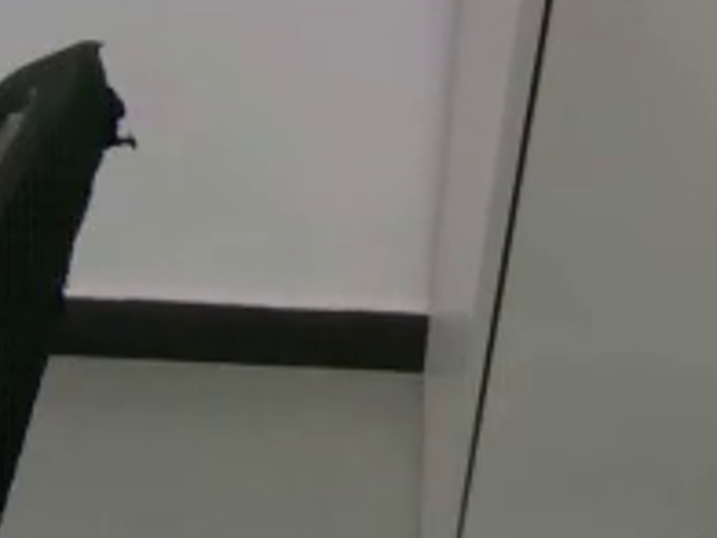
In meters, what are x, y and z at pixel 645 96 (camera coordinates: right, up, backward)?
(0.127, 0.076, -0.517)

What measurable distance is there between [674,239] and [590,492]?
0.234m

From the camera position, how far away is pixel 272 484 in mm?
1056

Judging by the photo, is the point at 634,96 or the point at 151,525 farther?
the point at 151,525

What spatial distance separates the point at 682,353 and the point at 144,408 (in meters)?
0.571

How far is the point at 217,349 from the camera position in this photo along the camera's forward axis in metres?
1.103

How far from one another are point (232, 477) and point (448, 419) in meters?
0.345

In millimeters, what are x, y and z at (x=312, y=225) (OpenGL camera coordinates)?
(-39, 38, -1001)

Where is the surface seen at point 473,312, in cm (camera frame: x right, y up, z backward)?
(5.9, -2.2, -62.5)

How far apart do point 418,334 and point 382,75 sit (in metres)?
0.285

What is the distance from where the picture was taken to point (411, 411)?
1.095 metres

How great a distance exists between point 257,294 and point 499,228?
1.685 feet

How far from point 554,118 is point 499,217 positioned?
6.6 cm

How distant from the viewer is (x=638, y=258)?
596 millimetres

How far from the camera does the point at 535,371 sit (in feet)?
2.182

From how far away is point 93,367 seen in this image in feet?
3.637

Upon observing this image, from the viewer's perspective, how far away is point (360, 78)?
2.921 feet

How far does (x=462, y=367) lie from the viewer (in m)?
0.681

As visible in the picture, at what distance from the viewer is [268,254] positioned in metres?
1.027
